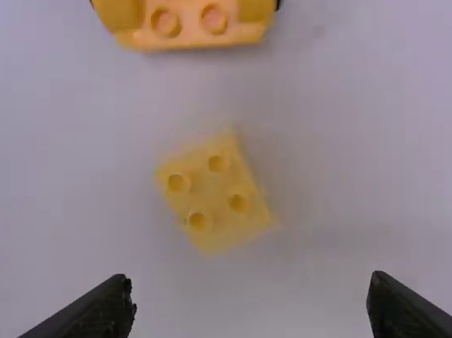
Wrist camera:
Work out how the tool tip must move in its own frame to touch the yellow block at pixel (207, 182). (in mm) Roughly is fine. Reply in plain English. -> 15 mm left, 20 mm up and 31 mm forward in the hand's frame.
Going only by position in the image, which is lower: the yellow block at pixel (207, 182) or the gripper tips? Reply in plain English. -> The gripper tips are lower in the image.
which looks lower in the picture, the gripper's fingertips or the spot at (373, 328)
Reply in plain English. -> In the picture, the spot at (373, 328) appears lower than the gripper's fingertips.
